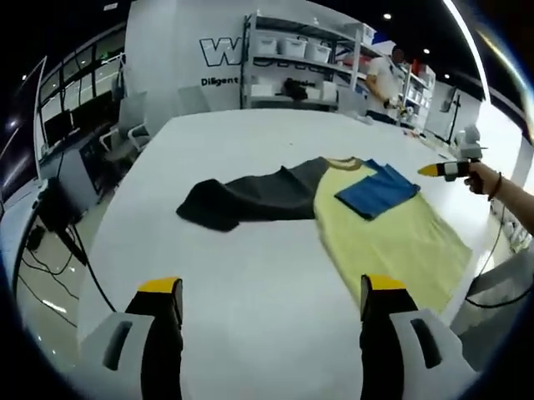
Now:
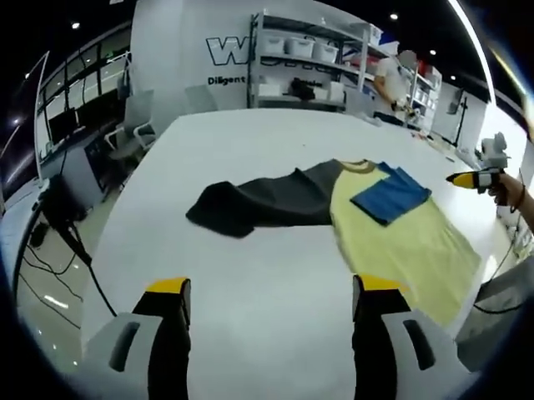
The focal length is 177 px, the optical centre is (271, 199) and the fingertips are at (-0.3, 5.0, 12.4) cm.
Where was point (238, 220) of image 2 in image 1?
[225, 216]
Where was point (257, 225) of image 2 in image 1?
[242, 220]
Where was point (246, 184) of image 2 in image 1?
[233, 182]
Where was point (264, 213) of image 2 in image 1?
[250, 209]
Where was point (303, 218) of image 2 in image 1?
[287, 213]
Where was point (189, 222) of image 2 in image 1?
[179, 219]
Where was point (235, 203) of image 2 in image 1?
[222, 200]
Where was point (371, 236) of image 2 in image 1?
[354, 230]
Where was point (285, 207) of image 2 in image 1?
[270, 203]
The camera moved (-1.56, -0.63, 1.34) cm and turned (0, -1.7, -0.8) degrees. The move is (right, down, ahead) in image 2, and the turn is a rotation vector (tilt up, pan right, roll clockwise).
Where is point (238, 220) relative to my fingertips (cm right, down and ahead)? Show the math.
In image 1: (225, 216)
Lens distortion: small
Corrected for the turn = (225, 216) rotated by (0, 1.7, 0.8) degrees = (230, 215)
Shift in x = 230 - 238 = -8 px, too small to triangulate
Estimated depth ≈ 25.1 cm
Right of the camera = (x - centre x) * depth / focal length = (238 - 271) * 25.1 / 177 = -4.7 cm
Down from the camera = (y - centre y) * depth / focal length = (220 - 199) * 25.1 / 177 = 3.0 cm
From the fingertips = (right, down, depth) - fingertips = (-4.7, 3.0, 25.1) - (-0.3, 5.0, 12.4) = (-4.4, -2.0, 12.7) cm
Between the fingers? no
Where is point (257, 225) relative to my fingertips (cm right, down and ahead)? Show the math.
In image 1: (242, 220)
Lens distortion: small
Corrected for the turn = (242, 220) rotated by (0, 1.7, 0.8) degrees = (247, 220)
Shift in x = 247 - 257 = -10 px
Pixels from centre = 247 - 271 = -24 px
Depth = (focal length * move right - pixels from centre * move ahead) / shift = (177 * (-1.56) - (-24) * 1.34) / (-10) = (-276.12 - (-32.16)) / (-10) = -243.96 / (-10) = 24.4 cm
Right of the camera = (x - centre x) * depth / focal length = (257 - 271) * 24.4 / 177 = -1.9 cm
Down from the camera = (y - centre y) * depth / focal length = (225 - 199) * 24.4 / 177 = 3.6 cm
From the fingertips = (right, down, depth) - fingertips = (-1.9, 3.6, 24.4) - (-0.3, 5.0, 12.4) = (-1.6, -1.4, 12.0) cm
Between the fingers? no
